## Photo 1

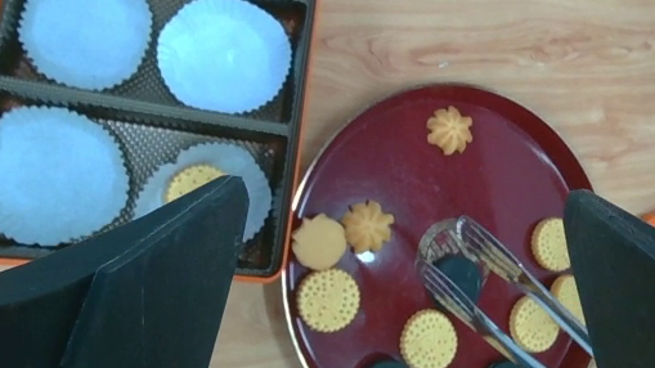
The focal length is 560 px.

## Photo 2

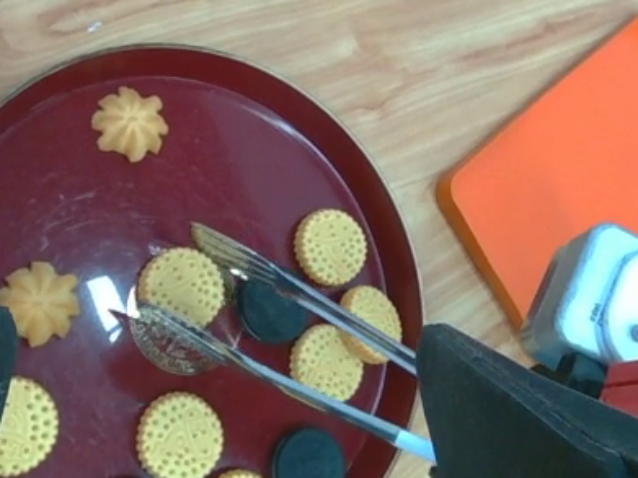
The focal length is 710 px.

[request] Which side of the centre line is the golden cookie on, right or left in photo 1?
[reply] Right.
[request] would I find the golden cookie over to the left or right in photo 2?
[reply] Left.
